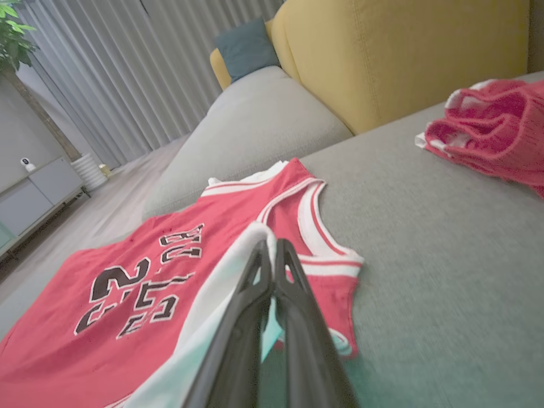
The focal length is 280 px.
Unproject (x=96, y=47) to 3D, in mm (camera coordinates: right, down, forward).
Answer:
(-2025, -1802, 3287)

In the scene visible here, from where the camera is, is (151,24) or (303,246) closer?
(303,246)

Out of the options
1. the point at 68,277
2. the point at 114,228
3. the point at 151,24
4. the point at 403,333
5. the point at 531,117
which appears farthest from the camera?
the point at 151,24

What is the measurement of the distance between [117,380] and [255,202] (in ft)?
0.710

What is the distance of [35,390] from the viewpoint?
0.691 ft

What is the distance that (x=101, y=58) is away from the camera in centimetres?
333.3

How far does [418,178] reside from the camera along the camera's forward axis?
259 mm

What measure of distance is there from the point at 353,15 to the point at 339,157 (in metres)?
0.280

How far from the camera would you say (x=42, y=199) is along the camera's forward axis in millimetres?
2446

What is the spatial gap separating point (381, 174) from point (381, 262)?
0.120 metres

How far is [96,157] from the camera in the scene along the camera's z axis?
3778mm

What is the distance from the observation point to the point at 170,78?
3481 millimetres

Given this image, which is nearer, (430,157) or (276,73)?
(430,157)

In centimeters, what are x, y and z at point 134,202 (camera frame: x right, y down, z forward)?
(-104.3, -1.4, 211.5)

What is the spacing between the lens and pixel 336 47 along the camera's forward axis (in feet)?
1.864

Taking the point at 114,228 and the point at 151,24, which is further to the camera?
the point at 151,24

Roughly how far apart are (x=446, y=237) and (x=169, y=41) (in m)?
3.868

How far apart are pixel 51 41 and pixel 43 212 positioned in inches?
85.75

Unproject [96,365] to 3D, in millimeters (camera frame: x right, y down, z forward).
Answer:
(-146, 134, 217)

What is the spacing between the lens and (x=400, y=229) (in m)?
0.215

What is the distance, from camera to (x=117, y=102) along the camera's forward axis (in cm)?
356.0

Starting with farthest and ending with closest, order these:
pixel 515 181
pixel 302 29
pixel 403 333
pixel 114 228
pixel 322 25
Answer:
pixel 114 228, pixel 302 29, pixel 322 25, pixel 515 181, pixel 403 333

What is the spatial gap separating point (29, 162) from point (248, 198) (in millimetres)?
3395
